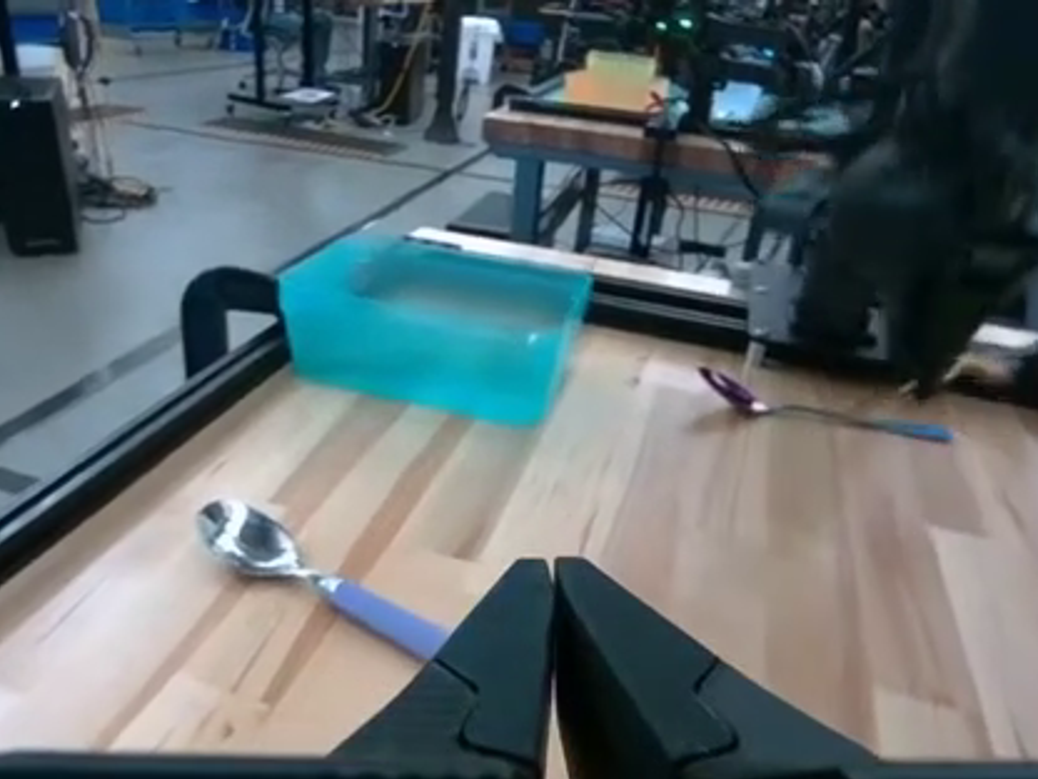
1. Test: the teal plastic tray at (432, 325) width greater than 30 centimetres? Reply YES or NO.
NO
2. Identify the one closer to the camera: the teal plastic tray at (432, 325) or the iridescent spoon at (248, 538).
the iridescent spoon
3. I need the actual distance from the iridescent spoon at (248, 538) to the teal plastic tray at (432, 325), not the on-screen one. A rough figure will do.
about 0.19 metres
